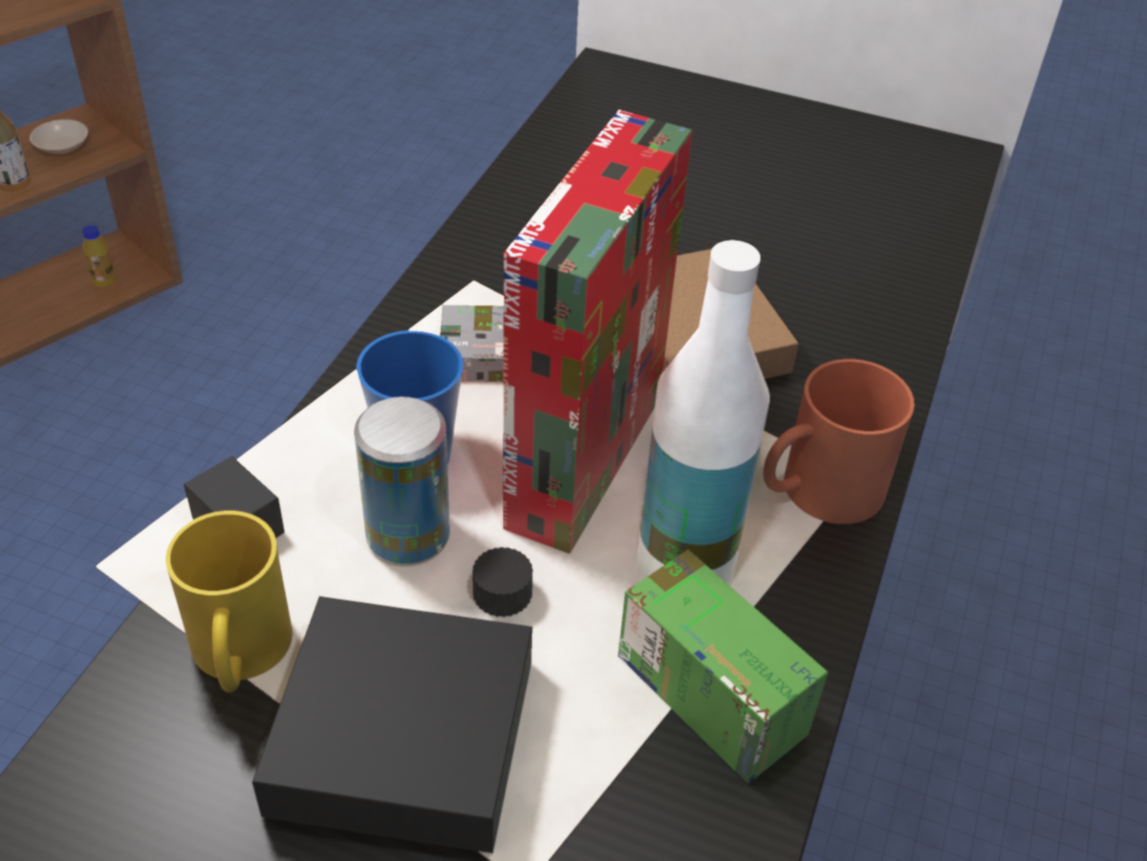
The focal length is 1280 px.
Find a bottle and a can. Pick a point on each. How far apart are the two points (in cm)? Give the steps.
Bottle: pixel (706, 429), depth ≈ 84.0 cm
Can: pixel (403, 479), depth ≈ 91.6 cm
Gap in the image plane ≈ 21.1 cm
Depth gap = 91.6 - 84.0 = 7.6 cm
Straight-line distance = √(gap in the image plane² + depth gap²) = √(21.1² + 7.6²) = 22.4 cm
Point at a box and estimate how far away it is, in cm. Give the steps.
Location: (398, 724)
Edges: (280, 703), (515, 740)
Span in pixels = √((515 - 280)² + (740 - 703)²) = 238 px
Physical span ≈ 15.7 cm
Depth = focal length × physical span / span in pixels = 1280 × 15.7 / 238 = 84.4 cm
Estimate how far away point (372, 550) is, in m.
0.989
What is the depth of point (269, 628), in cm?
88.8
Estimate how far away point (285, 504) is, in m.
1.026
